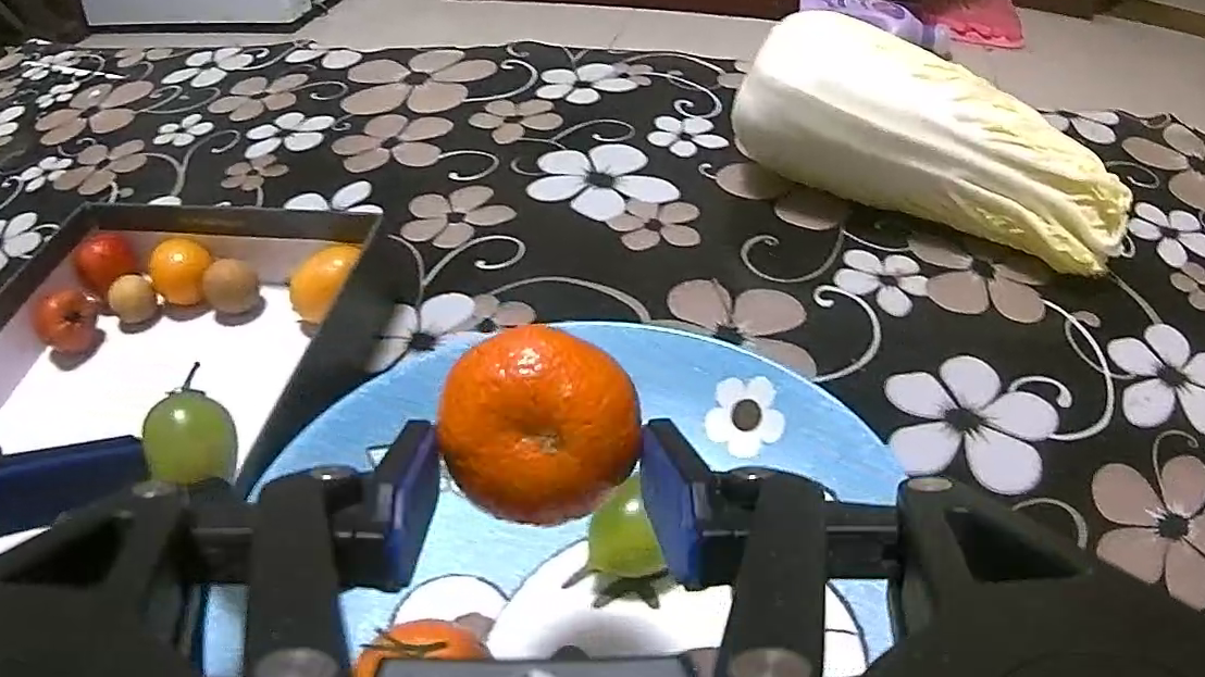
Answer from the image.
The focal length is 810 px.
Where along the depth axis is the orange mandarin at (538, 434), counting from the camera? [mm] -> about 138 millimeters
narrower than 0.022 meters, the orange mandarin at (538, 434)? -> no
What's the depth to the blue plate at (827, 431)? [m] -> about 0.239 meters
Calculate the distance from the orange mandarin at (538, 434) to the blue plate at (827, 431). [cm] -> about 13.9 centimeters
